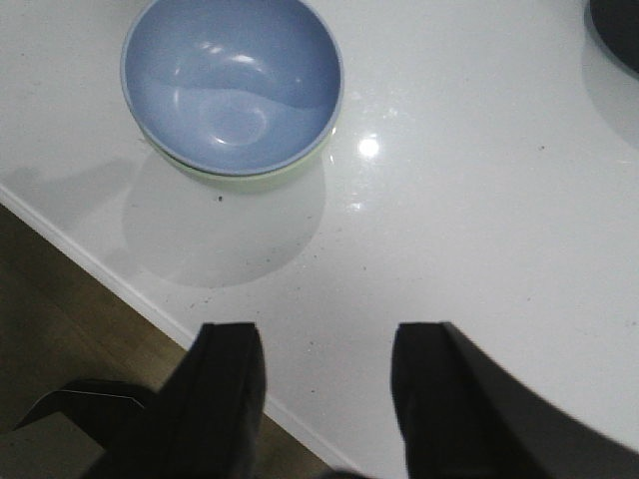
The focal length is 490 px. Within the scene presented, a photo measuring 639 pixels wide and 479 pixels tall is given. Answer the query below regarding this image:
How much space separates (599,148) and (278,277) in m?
0.264

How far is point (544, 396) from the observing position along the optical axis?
30.5 cm

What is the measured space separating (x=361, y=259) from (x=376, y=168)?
0.074 meters

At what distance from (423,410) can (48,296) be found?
1.218 metres

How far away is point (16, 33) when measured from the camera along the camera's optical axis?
15.86 inches

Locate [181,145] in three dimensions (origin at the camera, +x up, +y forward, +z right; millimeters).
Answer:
(54, 323, -88)

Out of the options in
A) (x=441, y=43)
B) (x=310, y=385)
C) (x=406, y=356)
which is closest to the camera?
(x=406, y=356)

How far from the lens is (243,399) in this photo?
0.088 m

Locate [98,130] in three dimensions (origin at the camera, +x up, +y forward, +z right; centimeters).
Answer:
(7.3, 37.0, -16.3)

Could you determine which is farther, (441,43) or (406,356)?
(441,43)

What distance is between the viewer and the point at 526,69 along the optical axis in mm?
406

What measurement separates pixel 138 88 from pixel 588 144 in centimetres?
32.7

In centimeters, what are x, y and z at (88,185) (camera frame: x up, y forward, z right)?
(3.0, 35.1, -16.2)

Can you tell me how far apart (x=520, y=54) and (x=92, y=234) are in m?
0.363

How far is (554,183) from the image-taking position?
0.365 m

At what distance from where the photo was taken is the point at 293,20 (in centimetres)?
32.8

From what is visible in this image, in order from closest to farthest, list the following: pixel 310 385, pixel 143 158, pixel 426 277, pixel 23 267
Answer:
1. pixel 310 385
2. pixel 426 277
3. pixel 143 158
4. pixel 23 267

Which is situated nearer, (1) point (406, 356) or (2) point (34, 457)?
(1) point (406, 356)

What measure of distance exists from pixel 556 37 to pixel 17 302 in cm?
116.4

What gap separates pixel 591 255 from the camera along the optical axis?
1.125 feet

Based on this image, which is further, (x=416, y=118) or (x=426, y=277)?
(x=416, y=118)

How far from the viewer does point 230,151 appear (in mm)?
349

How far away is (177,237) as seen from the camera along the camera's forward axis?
0.339 meters
